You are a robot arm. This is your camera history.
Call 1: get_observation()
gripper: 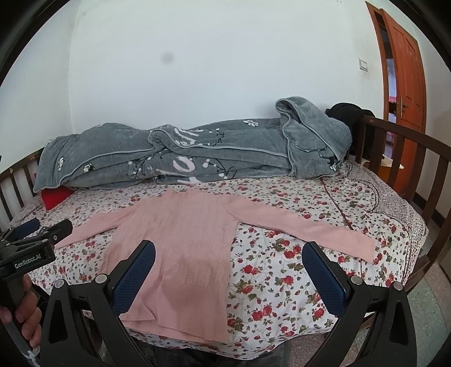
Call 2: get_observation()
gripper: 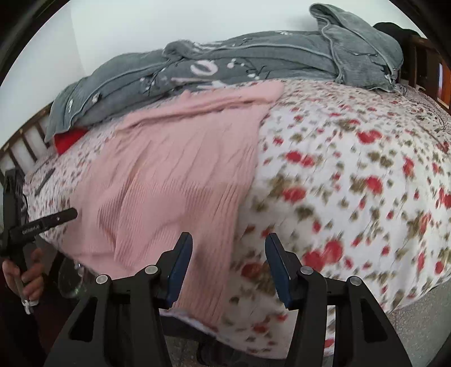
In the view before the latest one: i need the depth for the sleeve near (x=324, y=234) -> ~0.368 metres
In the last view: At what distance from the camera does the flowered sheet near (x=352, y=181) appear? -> ~0.129 metres
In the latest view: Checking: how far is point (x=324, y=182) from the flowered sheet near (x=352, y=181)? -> ~0.029 metres
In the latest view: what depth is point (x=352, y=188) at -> ~0.127 metres
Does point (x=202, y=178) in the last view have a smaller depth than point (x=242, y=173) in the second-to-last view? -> yes
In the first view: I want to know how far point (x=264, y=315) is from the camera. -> ~0.259 metres
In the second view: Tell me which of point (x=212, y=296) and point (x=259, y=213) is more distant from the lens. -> point (x=259, y=213)
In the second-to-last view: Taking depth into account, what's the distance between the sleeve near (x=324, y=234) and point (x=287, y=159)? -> ~0.416 metres
